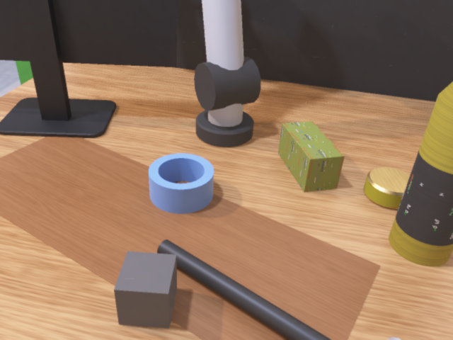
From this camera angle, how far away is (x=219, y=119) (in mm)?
848

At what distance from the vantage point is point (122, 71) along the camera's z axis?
3.865 feet

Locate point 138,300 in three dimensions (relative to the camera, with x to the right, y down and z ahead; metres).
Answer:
(-0.098, 0.146, 0.470)

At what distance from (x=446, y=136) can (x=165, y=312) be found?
0.393 m

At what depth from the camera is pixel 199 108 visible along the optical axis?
100.4 cm

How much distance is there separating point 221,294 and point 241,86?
42.4 centimetres

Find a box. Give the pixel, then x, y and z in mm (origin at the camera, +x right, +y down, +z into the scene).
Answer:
(310, 156), at (141, -23, 709)

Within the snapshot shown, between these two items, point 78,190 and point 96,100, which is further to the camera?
point 96,100

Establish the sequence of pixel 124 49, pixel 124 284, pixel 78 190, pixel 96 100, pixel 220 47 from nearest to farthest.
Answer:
pixel 124 284
pixel 78 190
pixel 220 47
pixel 124 49
pixel 96 100

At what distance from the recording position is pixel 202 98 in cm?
83.8

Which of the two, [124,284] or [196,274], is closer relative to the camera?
[124,284]

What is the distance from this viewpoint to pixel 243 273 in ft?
1.876

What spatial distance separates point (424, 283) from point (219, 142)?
44.6 cm

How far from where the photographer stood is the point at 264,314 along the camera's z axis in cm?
49.3

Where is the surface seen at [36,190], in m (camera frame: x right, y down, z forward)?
(-0.316, 0.035, 0.701)

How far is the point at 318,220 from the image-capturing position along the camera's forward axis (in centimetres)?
67.6

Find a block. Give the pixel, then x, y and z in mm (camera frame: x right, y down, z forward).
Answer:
[146,290], at (-88, 132, 465)

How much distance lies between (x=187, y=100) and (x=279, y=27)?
31.7cm

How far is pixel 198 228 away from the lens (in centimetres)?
64.4
